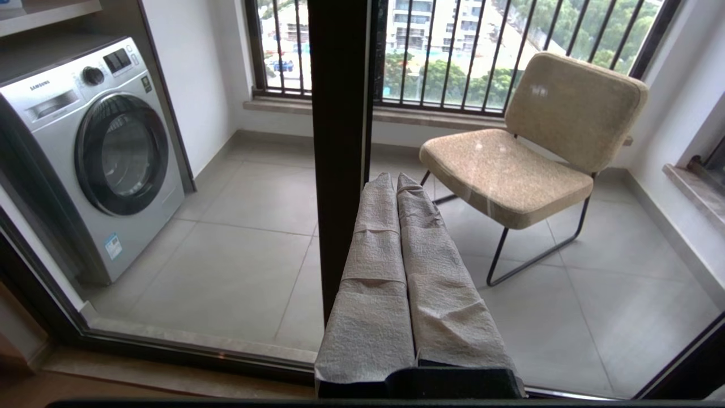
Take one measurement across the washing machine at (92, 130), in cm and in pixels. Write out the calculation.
True size: about 81.2 cm
Endpoints: (49, 38), (146, 245)
Size in the image = sqrt((146 - 49)^2 + (245 - 38)^2) = 229 px
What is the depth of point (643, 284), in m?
1.56
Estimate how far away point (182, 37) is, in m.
1.69
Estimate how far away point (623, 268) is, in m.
1.63
